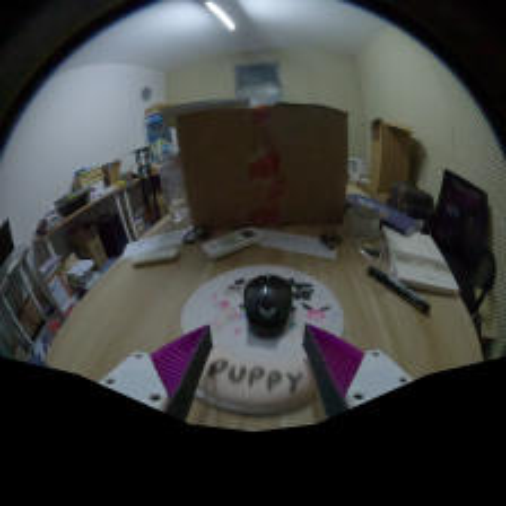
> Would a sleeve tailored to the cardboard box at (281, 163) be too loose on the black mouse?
yes
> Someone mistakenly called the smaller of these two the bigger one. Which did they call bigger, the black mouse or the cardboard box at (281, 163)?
the black mouse
